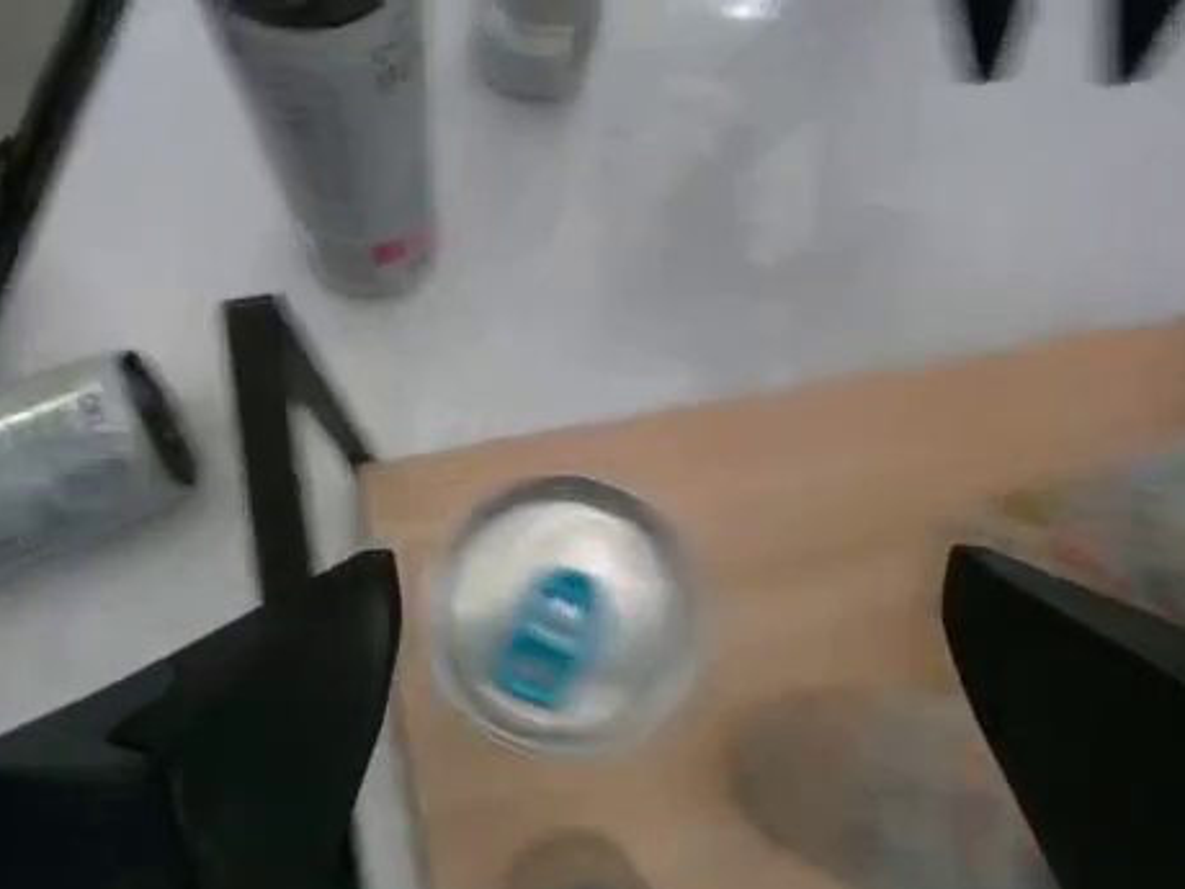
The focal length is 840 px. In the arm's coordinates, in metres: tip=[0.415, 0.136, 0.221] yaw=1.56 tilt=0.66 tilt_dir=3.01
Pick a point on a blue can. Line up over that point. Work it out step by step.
Blue can: at (557, 619)
Where the gripper would land: (625, 628)
Offset right in the picture ≈ -0.012 m
Offset up in the picture ≈ 0.002 m
Picture right, in the arm's axes = (cos(yaw), sin(yaw)) = (cos(1.56), sin(1.56)) = (0.011, 1.000)
Picture up, in the arm's axes = (-sin(yaw), cos(yaw)) = (-1.000, 0.011)
Move = offset right × picture right + offset up × picture up = -0.012 × (0.011, 1.000) + 0.002 × (-1.000, 0.011) = (-0.002, -0.012) m
Goal = tip + move = (0.415, 0.136) + (-0.002, -0.012) = (0.413, 0.124) m
Length of the move = √((-0.002)² + (-0.012)²) = 0.012 m
Already lined up (within 0.02 m)? 0.012 < 0.02, so yes
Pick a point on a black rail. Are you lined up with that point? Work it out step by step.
Black rail: at (274, 416)
Where the gripper would land: (625, 628)
Offset right in the picture ≈ -0.067 m
Offset up in the picture ≈ 0.039 m
Picture right, in the arm's axes = (cos(yaw), sin(yaw)) = (cos(1.56), sin(1.56)) = (0.011, 1.000)
Picture up, in the arm's axes = (-sin(yaw), cos(yaw)) = (-1.000, 0.011)
Move = offset right × picture right + offset up × picture up = -0.067 × (0.011, 1.000) + 0.039 × (-1.000, 0.011) = (-0.040, -0.067) m
Goal = tip + move = (0.415, 0.136) + (-0.040, -0.067) = (0.375, 0.069) m
Length of the move = √((-0.040)² + (-0.067)²) = 0.078 m
Lined up (within 0.02 m)? 0.078 ≥ 0.02, so no
